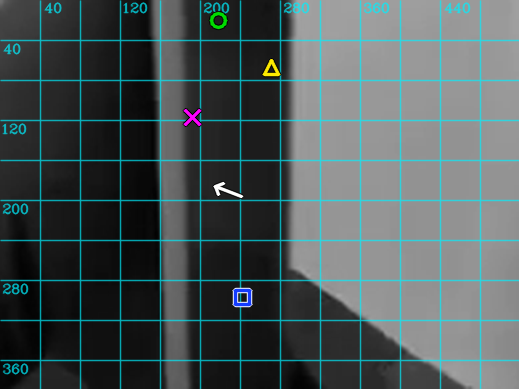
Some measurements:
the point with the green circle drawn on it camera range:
2 in.
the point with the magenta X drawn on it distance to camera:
2 in.
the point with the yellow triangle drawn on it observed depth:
2 in.
